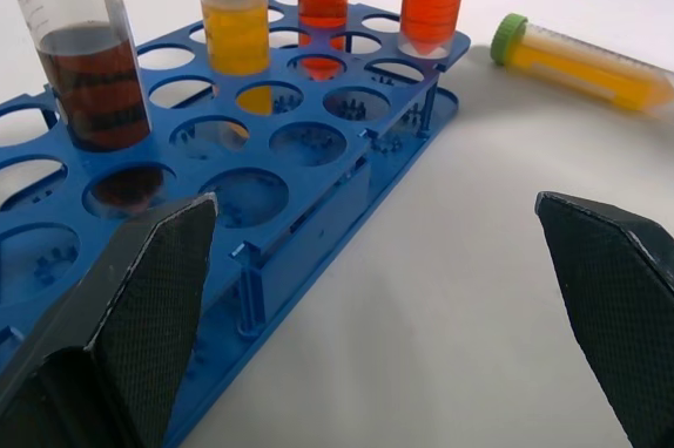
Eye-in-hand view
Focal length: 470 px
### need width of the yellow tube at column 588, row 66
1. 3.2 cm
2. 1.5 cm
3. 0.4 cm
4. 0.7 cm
1. 3.2 cm

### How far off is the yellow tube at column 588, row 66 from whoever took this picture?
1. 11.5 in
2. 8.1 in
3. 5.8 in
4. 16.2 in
1. 11.5 in

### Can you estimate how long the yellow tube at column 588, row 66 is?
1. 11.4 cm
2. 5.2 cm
1. 11.4 cm

